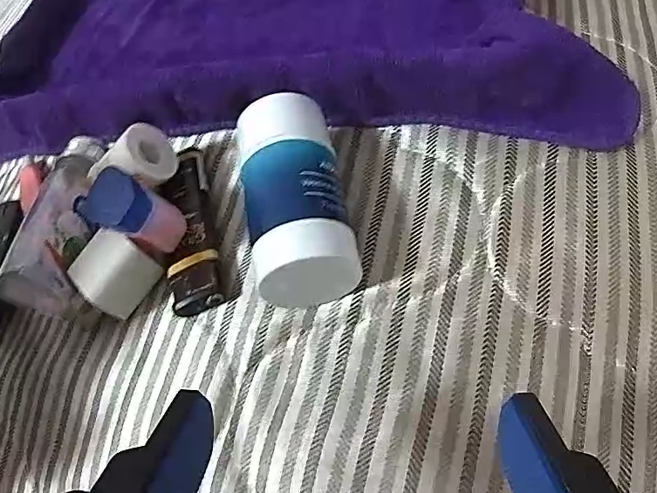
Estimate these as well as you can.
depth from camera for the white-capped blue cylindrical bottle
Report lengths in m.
0.171

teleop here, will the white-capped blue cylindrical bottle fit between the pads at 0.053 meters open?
yep

